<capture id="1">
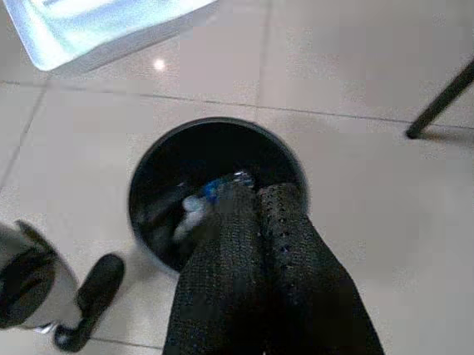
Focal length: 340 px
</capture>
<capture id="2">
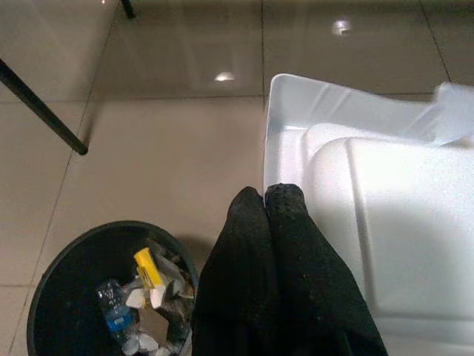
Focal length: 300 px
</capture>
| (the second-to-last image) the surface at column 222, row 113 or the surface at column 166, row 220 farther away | The surface at column 222, row 113 |
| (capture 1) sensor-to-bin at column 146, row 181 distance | 49.8 cm |
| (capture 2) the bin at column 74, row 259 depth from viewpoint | 48.9 cm |
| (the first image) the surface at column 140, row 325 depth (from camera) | 63.0 cm |
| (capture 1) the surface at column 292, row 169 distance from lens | 48.3 cm |
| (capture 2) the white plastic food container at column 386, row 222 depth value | 10.2 cm |
